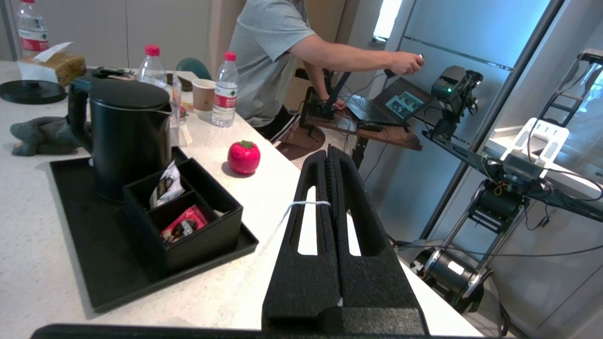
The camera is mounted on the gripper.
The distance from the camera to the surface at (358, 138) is 1.55 metres.
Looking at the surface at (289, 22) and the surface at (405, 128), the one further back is the surface at (405, 128).
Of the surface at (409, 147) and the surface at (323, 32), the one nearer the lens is the surface at (409, 147).
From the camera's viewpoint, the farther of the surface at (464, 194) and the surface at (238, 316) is the surface at (464, 194).
